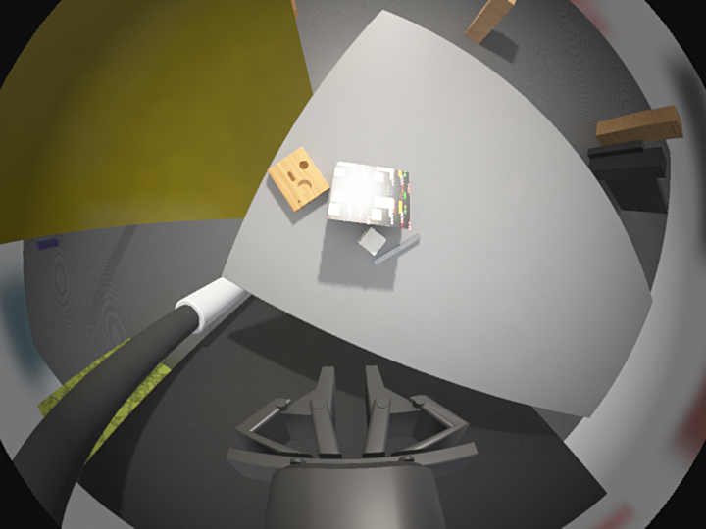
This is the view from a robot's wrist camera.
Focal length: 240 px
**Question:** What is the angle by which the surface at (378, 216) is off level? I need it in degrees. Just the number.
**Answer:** 28

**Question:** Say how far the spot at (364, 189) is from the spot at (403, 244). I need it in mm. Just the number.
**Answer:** 134

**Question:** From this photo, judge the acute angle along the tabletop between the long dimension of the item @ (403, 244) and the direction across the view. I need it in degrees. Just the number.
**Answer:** 32

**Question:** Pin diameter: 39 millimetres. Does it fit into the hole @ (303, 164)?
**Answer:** no

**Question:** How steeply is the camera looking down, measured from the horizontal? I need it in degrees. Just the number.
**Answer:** 79

